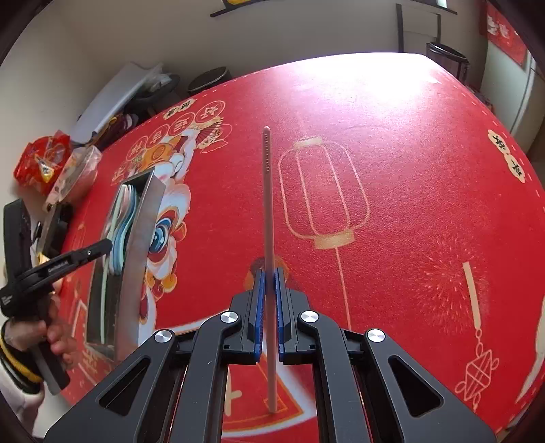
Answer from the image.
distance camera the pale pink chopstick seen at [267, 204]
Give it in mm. Roughly 150 mm from the viewpoint.
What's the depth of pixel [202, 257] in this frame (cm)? That's 22.9 cm.
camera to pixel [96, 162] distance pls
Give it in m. It's roughly 0.426 m from the lens.
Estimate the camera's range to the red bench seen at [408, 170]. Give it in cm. It's roughly 20.0 cm from the lens.
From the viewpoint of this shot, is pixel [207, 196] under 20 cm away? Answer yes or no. no
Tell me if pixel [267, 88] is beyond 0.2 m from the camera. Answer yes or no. yes
